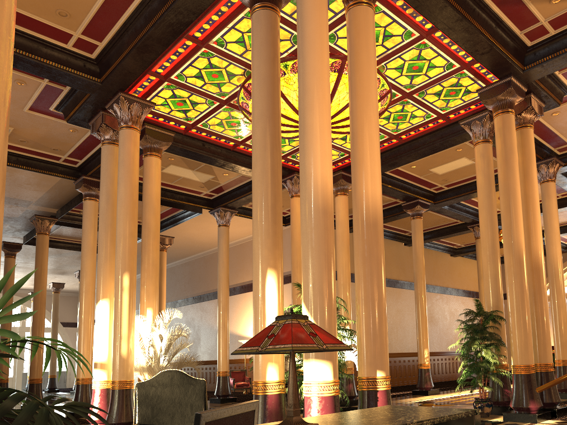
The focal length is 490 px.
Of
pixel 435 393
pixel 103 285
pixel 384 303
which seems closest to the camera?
pixel 384 303

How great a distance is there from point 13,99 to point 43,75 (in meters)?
1.74

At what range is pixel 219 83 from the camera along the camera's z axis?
9.50 meters

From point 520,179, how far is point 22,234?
17.7 meters

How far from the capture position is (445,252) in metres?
22.2

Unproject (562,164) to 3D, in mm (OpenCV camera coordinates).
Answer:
(7058, -1237, 12227)

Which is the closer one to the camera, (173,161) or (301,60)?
(301,60)

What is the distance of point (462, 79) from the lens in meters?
9.34

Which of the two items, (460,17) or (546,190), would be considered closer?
(460,17)

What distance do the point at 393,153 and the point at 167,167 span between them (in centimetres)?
572

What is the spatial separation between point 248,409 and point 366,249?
3.26 meters

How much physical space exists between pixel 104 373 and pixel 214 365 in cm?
1257

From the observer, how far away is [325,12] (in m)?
5.72

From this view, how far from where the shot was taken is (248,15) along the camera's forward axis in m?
7.82

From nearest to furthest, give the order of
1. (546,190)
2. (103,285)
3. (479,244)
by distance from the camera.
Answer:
(103,285) < (546,190) < (479,244)

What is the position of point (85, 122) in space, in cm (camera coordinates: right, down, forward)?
(-386, -169, 1026)

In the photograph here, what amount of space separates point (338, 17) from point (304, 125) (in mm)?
3257

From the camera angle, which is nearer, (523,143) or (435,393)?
(523,143)

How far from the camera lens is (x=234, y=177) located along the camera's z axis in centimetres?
1386

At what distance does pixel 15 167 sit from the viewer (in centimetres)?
1236

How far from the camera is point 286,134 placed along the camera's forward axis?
34.1ft

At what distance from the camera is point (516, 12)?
771 centimetres

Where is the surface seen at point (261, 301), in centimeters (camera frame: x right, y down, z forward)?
(-23, 98, 535)
